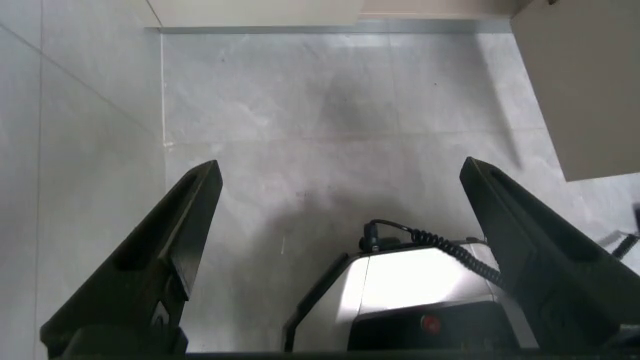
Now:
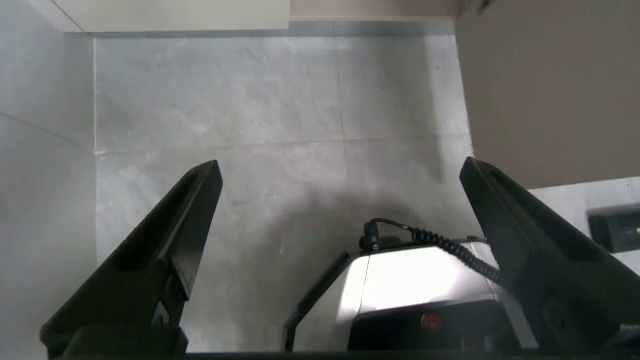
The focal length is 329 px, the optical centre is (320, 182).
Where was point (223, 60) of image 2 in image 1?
[284, 55]
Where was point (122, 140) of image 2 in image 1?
[188, 133]
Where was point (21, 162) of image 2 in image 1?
[117, 150]
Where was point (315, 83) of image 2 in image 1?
[372, 78]
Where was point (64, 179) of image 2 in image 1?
[143, 169]
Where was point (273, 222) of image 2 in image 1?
[333, 214]
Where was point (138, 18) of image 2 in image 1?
[224, 12]
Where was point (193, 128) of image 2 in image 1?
[256, 121]
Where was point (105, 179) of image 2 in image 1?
[172, 171]
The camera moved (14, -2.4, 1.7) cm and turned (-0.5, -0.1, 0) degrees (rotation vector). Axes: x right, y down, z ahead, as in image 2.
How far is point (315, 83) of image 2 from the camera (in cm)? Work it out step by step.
In image 1: (372, 78)
Lens distortion: small
Without the rotation = (372, 78) rotated by (0.5, 0.1, 0) degrees = (373, 75)
Parallax in x = 373 - 315 = 58 px
Pixels from centre = 373 - 320 = 53 px
Depth = (focal length * move right - pixels from centre * move ahead) / parallax = (329 * 14 - 53 * 1.7) / 58 = (4606 - 90.1) / 58 = 4515.9 / 58 = 77.9 cm
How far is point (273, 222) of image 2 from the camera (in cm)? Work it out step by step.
In image 1: (333, 214)
Lens distortion: small
Without the rotation = (333, 214) rotated by (0.5, 0.1, 0) degrees = (334, 211)
Parallax in x = 334 - 273 = 61 px
Pixels from centre = 334 - 320 = 14 px
Depth = (focal length * move right - pixels from centre * move ahead) / parallax = (329 * 14 - 14 * 1.7) / 61 = (4606 - 23.8) / 61 = 4582.2 / 61 = 75.1 cm
